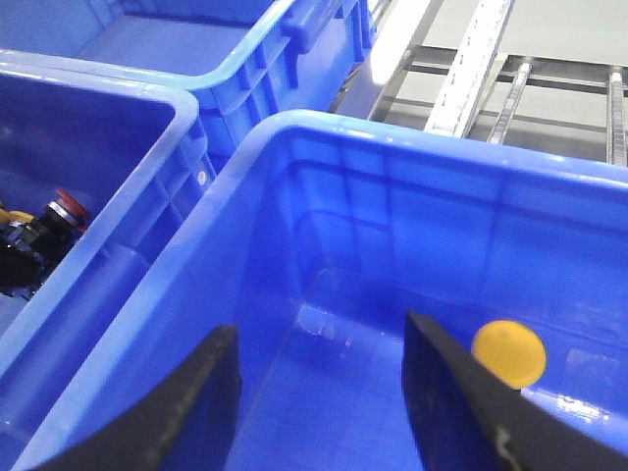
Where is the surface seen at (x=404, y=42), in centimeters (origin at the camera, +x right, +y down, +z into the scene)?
(9.3, -19.5, 51.6)

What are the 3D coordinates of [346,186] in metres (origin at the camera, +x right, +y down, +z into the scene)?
(0.018, -0.024, 0.300)

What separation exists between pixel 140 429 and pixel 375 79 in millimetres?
462

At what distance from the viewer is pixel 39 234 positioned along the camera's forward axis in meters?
0.386

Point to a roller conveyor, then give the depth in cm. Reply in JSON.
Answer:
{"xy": [471, 69], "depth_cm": 49.1}

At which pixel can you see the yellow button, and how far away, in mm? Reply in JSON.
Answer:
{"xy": [509, 354], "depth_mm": 259}

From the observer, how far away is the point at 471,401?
0.078m

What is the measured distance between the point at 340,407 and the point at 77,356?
0.171 metres

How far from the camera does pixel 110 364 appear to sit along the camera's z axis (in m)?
0.205

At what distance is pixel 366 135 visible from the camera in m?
0.261

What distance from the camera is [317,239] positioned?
1.179 feet

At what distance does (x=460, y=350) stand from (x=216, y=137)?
0.922ft

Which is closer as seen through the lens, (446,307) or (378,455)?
(378,455)

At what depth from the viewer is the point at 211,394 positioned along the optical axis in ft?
0.300

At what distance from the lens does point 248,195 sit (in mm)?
270

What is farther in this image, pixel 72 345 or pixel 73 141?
pixel 73 141

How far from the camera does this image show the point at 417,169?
26.1 centimetres

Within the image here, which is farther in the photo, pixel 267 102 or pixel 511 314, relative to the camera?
pixel 267 102

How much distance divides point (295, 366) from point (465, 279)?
136mm
